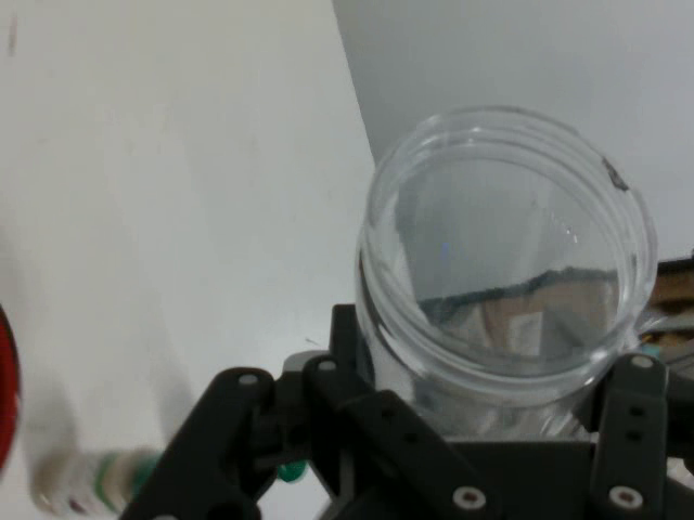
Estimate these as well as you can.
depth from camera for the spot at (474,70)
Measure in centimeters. 106 centimeters
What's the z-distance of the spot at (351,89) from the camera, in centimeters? 82 centimeters
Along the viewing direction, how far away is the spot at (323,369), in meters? 0.14 meters
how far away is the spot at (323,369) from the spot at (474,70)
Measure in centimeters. 99 centimeters
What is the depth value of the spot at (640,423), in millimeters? 117 millimeters
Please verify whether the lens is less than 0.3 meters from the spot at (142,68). No
